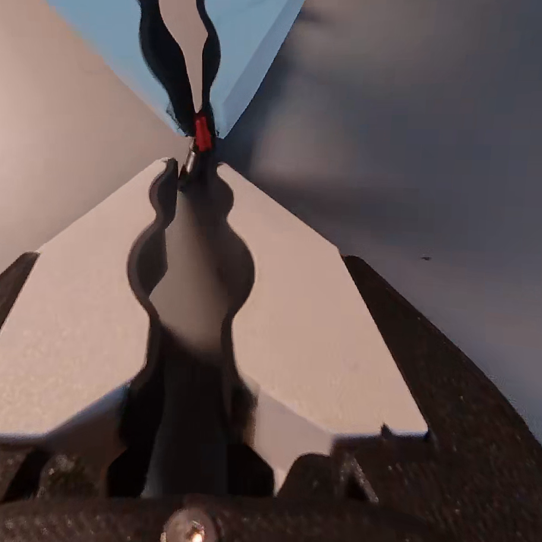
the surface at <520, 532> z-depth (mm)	65
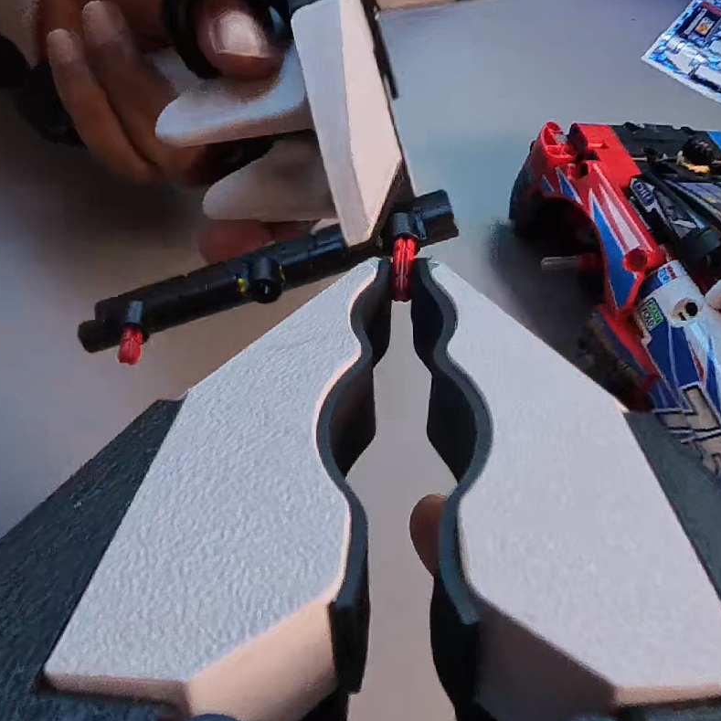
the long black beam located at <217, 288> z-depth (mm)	159
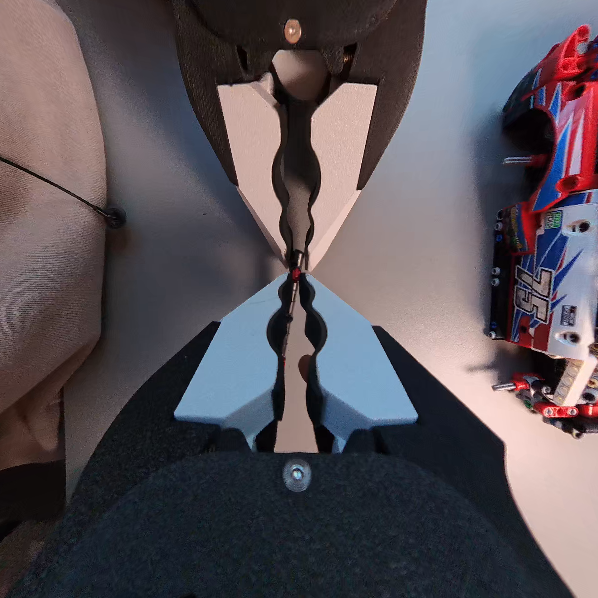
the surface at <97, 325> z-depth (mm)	183
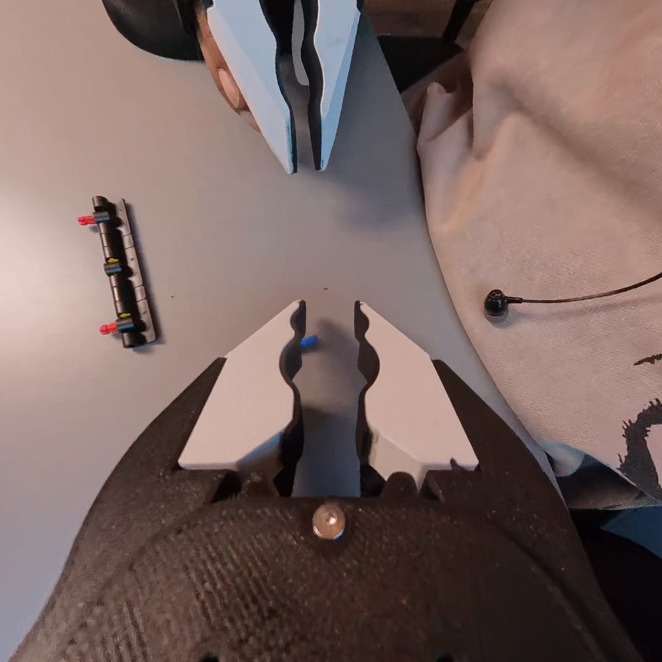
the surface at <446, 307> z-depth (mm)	184
